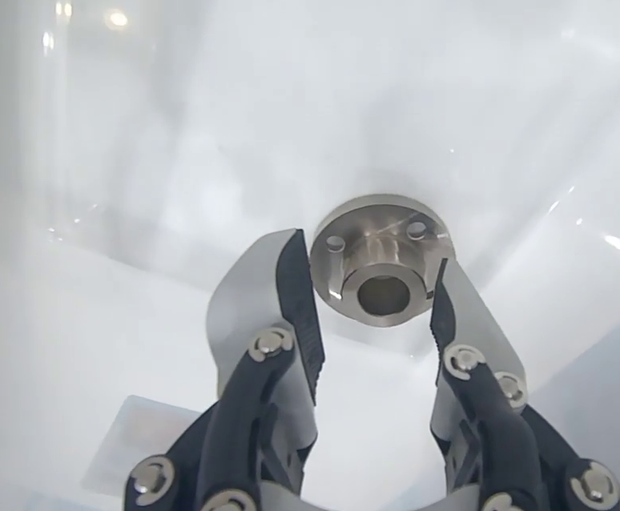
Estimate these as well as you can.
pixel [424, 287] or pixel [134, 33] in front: Pixel [134, 33]
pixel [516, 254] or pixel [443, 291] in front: Pixel [443, 291]
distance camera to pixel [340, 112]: 12.0cm
